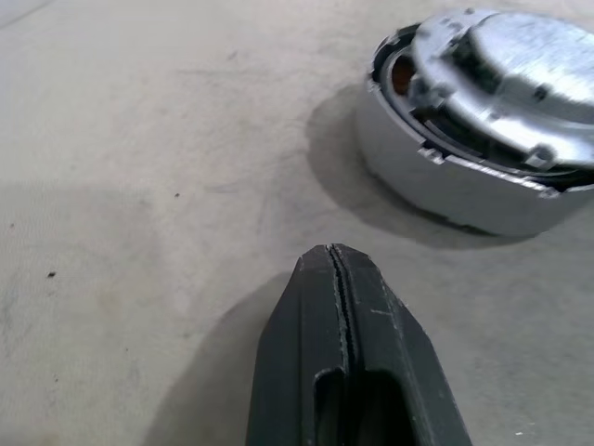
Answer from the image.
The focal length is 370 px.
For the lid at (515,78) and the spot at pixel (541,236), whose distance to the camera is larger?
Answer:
the spot at pixel (541,236)
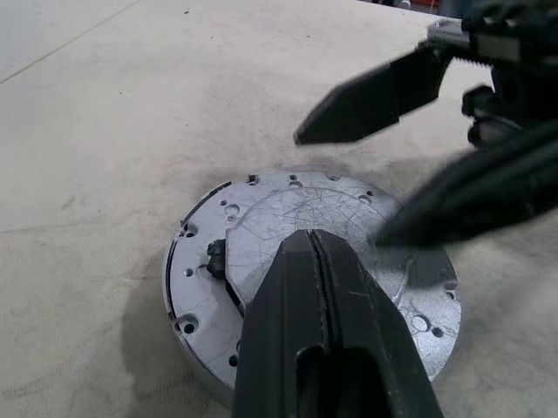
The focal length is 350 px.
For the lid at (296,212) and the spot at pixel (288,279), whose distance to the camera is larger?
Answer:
the lid at (296,212)
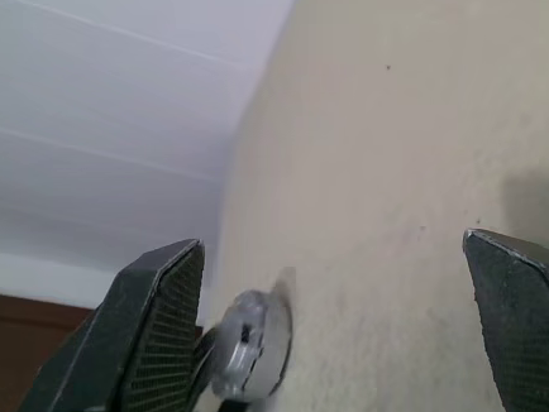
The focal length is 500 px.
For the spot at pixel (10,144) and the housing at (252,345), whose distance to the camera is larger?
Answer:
the spot at pixel (10,144)
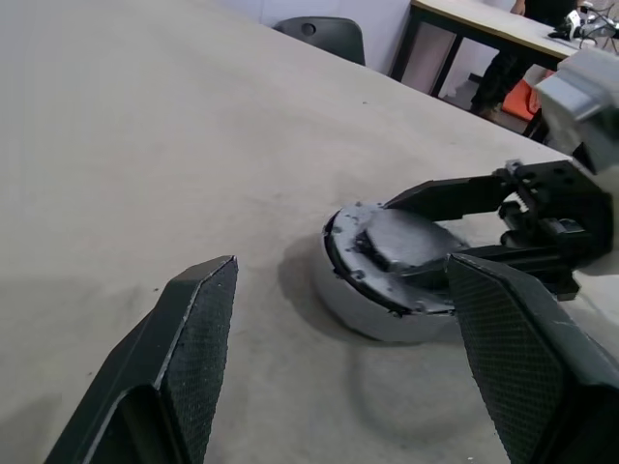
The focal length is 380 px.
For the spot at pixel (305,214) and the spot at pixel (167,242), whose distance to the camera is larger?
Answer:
the spot at pixel (305,214)
